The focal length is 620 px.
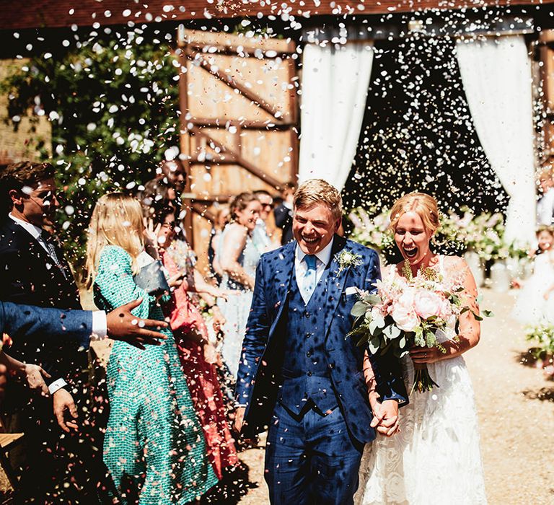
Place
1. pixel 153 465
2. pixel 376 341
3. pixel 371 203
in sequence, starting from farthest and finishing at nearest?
pixel 371 203
pixel 153 465
pixel 376 341

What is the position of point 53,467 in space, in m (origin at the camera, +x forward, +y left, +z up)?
(3.28, 1.17, -1.13)

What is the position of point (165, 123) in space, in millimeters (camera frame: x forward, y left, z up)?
(9789, 1751, 2034)

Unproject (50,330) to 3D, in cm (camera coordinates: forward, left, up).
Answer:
(263, 96, -33)

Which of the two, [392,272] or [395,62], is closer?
[392,272]

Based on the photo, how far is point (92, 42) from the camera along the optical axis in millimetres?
9719

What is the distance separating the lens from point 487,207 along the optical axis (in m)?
9.81

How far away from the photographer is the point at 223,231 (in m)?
5.46

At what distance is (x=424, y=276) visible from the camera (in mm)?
2861

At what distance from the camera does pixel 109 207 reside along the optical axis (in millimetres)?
3438

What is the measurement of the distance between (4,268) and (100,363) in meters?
1.67

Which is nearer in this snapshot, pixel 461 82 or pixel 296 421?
pixel 296 421

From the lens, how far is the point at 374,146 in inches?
402

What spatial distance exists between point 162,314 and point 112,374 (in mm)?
423

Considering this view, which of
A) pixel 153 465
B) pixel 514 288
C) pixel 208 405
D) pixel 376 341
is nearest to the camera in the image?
pixel 376 341

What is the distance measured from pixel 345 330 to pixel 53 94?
8.70m

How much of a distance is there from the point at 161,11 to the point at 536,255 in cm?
576

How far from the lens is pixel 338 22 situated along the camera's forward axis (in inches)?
327

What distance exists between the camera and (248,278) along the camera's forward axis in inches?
206

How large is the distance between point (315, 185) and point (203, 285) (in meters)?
2.09

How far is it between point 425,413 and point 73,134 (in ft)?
28.5

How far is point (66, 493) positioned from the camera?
138 inches
